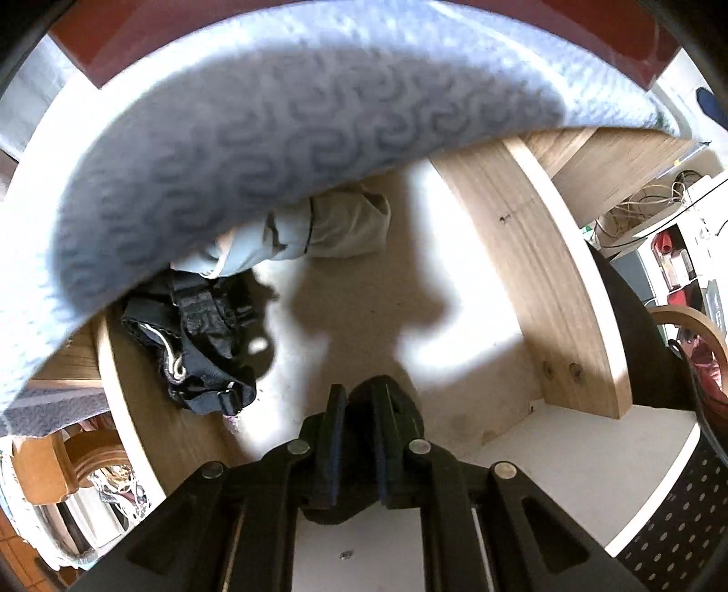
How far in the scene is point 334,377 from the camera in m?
0.170

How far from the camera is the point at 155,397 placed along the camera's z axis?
0.458ft

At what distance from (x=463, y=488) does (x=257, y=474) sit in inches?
2.18

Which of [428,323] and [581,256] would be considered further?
[428,323]

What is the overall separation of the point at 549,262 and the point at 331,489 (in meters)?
0.131

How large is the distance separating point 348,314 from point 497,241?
0.103m

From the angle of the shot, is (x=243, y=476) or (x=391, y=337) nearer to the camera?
(x=243, y=476)

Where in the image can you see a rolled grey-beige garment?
(336,223)

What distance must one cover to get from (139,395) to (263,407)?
83 mm

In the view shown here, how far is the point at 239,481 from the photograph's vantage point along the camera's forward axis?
6.3 centimetres

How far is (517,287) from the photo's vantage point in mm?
152

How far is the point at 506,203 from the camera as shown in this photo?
4.83 inches

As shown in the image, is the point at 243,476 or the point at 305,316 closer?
the point at 243,476

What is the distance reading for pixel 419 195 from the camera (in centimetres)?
18.2

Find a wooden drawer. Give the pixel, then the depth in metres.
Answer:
[528,273], 0.132 metres

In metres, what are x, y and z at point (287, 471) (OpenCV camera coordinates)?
(-0.020, 0.043, 0.068)

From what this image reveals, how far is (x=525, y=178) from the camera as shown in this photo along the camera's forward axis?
0.325ft

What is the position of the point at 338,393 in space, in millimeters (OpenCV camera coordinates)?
(-8, 31, 111)

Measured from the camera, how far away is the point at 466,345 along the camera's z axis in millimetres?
171

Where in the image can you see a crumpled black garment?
(200, 345)
